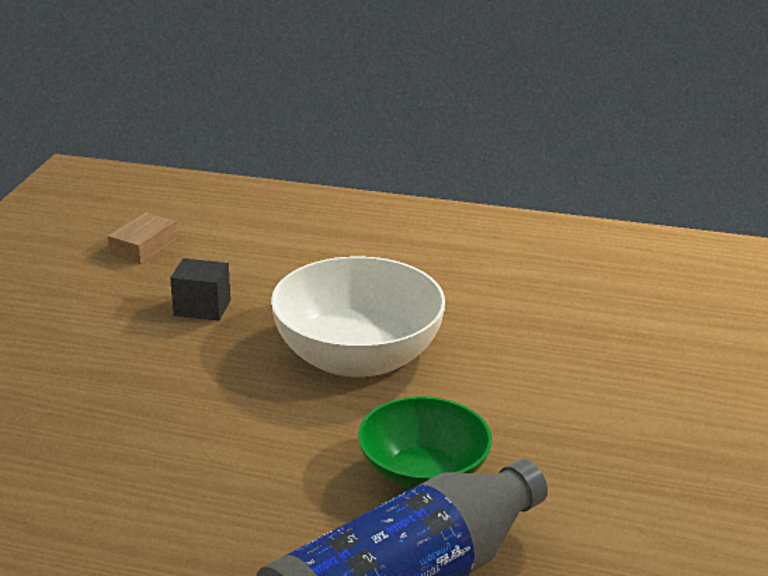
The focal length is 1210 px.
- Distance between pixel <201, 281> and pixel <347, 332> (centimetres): 12.2
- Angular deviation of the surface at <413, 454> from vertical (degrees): 89
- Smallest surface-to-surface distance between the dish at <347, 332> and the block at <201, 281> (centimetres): 5.1
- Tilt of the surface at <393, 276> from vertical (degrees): 13
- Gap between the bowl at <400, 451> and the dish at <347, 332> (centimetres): 5.0
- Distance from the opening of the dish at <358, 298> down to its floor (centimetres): 3.7
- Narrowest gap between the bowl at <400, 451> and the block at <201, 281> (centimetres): 19.9
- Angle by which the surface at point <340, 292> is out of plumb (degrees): 34
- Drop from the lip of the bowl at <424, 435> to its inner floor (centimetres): 2.6
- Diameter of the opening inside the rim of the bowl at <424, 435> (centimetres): 8.3
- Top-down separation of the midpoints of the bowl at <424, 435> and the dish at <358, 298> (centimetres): 15.9
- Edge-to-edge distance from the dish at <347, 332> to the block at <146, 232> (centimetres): 16.3
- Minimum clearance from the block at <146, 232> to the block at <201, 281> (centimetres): 7.0
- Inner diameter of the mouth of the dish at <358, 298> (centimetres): 12.7
